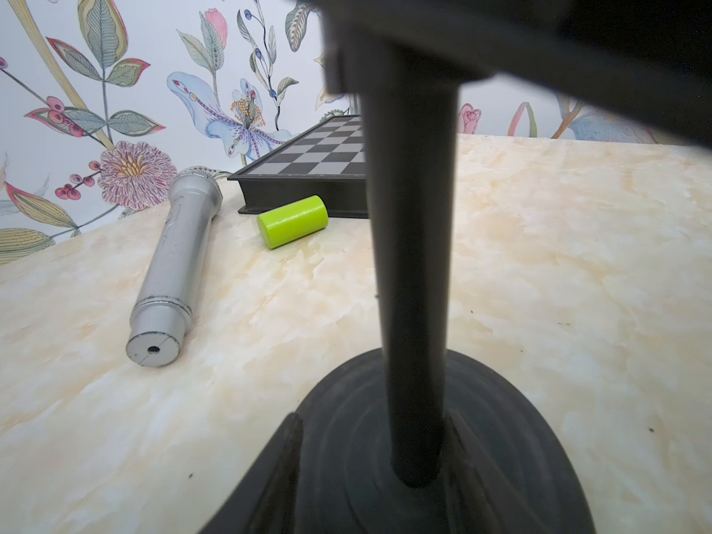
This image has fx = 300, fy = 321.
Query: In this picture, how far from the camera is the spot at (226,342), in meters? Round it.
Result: 0.19 meters.
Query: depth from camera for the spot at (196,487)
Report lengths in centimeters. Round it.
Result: 13 centimeters.
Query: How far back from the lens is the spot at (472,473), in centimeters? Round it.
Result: 7 centimeters.
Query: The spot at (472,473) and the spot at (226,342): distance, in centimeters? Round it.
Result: 16 centimeters.
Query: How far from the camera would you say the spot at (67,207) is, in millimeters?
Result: 364 millimeters.
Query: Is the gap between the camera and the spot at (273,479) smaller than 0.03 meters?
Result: No.
